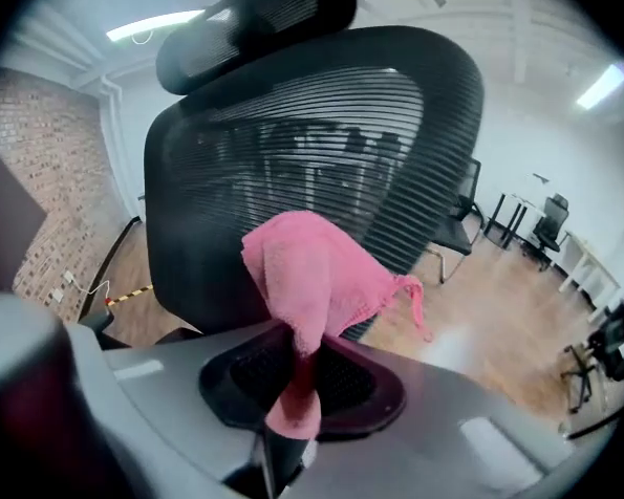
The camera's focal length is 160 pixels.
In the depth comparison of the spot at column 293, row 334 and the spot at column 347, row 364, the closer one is the spot at column 347, row 364.
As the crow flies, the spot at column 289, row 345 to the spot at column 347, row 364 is 3.9cm.
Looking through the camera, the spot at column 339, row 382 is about 7.1cm away.
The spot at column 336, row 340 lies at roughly 8.4cm from the camera.
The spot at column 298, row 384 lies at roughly 8.9cm from the camera.
